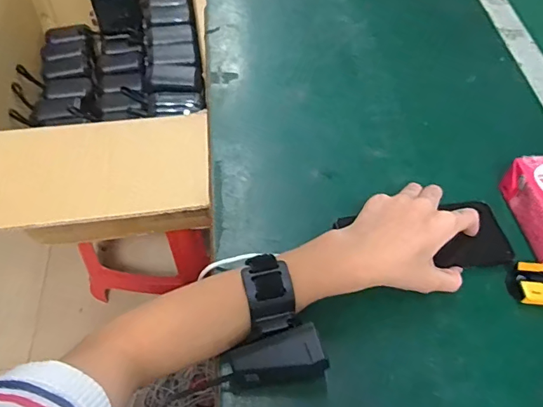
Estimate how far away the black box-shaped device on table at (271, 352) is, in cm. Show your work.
Opposite edges: (228, 379), (322, 346)
True size ≈ 7.4 cm
Apparent size = √((322 − 228)² + (379 − 346)²) = 100 px
Focal length ≈ 450 px
Distance = focal length × true size / apparent size = 450 × 7.4 / 100 = 33.3 cm
